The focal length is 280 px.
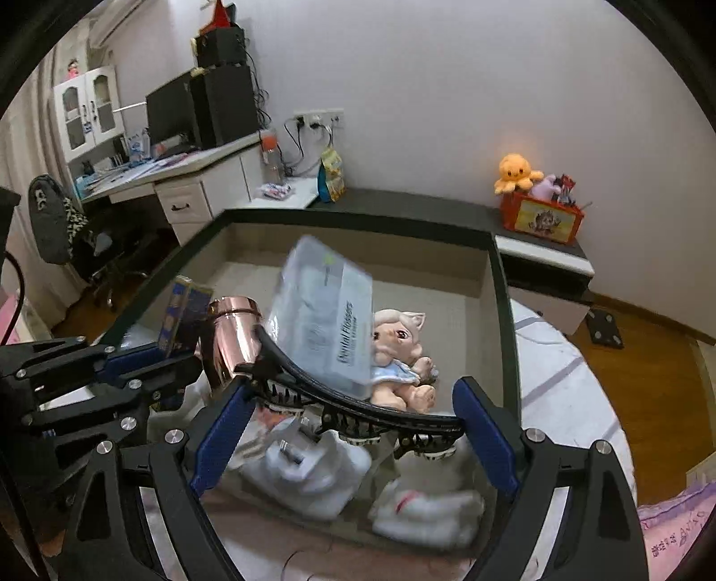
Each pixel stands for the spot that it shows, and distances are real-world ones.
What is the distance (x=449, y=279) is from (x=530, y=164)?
1.062 meters

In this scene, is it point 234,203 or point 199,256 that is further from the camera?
point 234,203

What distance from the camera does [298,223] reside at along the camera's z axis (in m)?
0.253

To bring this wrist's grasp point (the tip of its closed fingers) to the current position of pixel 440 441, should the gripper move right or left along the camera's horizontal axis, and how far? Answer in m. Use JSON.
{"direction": "right", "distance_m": 0.032}

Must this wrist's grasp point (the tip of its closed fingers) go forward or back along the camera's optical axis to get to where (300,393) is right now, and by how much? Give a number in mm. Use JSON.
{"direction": "back", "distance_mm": 34}

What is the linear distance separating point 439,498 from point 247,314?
13.0 centimetres

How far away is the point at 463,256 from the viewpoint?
0.221m

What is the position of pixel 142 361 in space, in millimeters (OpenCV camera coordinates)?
(-114, 30, 116)

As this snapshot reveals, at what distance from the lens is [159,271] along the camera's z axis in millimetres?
198

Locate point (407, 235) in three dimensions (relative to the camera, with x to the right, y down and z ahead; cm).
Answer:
(4.7, -6.1, 23.0)

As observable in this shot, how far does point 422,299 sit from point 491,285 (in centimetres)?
6.0

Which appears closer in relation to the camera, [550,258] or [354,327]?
[354,327]

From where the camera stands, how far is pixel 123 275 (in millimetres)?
1350

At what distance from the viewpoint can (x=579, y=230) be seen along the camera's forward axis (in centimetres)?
93.2

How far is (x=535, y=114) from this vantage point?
2.294 ft

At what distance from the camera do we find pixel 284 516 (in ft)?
0.376

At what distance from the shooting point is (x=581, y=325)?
1.018m

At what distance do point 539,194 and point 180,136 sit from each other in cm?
176.9

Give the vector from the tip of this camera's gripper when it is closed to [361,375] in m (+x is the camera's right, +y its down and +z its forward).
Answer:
(0.003, -0.005, -0.008)

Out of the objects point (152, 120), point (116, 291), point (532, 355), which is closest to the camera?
point (532, 355)

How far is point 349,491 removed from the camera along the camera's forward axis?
10.4cm

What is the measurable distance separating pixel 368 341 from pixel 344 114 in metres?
1.180

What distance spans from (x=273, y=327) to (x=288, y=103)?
1294mm

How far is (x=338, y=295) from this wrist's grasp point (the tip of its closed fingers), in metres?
0.045

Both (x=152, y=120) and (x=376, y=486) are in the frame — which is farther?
(x=152, y=120)

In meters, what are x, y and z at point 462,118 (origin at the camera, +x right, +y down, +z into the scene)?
(0.434, -0.740, 0.835)

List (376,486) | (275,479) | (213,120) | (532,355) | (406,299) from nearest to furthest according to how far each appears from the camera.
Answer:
(275,479)
(376,486)
(532,355)
(406,299)
(213,120)
